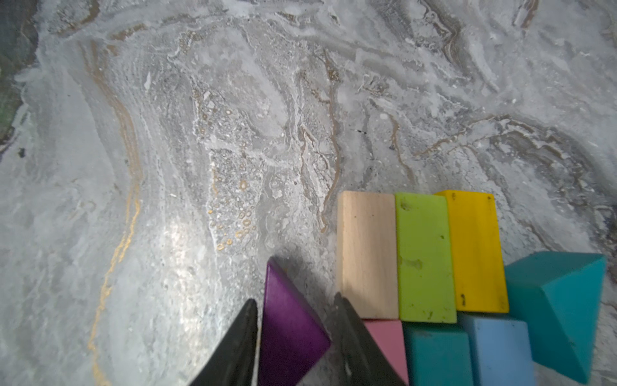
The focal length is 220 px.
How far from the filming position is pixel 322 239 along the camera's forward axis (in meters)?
0.124

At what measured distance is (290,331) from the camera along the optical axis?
8.4cm

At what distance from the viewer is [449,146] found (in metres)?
0.143

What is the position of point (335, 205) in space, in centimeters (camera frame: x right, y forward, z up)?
(2.2, 12.9, -0.9)

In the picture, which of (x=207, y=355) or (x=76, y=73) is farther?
(x=76, y=73)

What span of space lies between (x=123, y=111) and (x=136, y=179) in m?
0.041

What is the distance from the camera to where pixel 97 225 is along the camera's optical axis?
11.6 cm

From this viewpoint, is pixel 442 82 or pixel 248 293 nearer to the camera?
pixel 248 293

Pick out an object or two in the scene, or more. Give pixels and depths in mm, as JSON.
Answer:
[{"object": "purple wedge", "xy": [290, 333], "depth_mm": 84}]

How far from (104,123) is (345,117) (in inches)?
5.74

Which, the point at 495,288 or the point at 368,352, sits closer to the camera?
the point at 368,352

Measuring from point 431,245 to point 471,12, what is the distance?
0.585 ft

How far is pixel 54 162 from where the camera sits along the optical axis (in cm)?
12.0

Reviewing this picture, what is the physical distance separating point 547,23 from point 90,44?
13.28 inches

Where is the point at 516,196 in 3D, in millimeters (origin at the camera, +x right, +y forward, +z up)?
(142, 140, -5)

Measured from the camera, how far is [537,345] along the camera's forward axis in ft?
0.347

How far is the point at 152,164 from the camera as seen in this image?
0.408 ft

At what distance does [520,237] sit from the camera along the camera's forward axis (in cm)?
13.5
